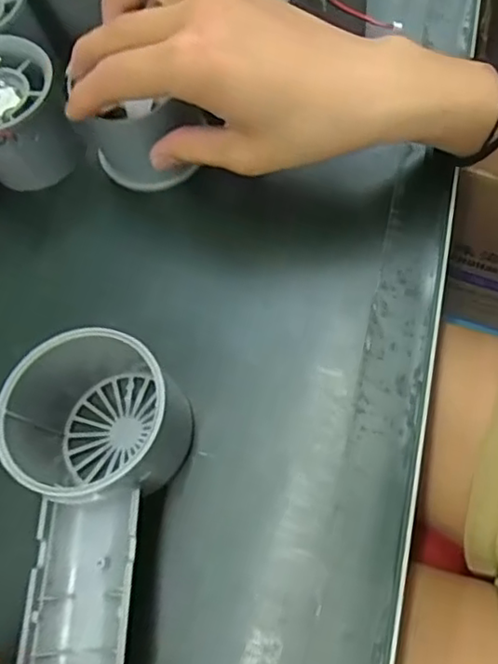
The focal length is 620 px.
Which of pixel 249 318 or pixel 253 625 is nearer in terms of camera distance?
pixel 253 625

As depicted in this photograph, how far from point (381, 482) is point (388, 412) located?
2.9cm

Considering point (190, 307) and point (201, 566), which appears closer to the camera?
point (201, 566)

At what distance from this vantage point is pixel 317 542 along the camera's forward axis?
251 mm

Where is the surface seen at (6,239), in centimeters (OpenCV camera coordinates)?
(-11.3, -4.6, 31.5)

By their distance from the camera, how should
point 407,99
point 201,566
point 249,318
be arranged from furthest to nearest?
1. point 249,318
2. point 201,566
3. point 407,99

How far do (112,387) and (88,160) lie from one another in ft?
0.388

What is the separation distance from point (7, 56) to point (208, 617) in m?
0.255

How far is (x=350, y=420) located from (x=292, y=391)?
0.028 meters

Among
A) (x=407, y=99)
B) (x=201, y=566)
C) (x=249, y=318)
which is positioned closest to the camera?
(x=407, y=99)

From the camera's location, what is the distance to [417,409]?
263 mm

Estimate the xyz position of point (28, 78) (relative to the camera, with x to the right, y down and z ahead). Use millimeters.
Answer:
(-101, -119, 296)

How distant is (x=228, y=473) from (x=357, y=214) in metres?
0.154

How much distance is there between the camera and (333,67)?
0.221m

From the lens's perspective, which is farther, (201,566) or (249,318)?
(249,318)

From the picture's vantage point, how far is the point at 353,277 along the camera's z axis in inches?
11.52

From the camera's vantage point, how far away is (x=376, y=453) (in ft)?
0.851

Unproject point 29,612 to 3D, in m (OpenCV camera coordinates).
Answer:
(-0.069, 0.089, 0.232)

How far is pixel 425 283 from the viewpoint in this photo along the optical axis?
0.279 meters

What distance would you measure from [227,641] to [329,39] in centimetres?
22.9

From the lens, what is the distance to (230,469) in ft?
0.876

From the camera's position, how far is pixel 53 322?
299 millimetres

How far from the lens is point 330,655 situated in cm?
24.0
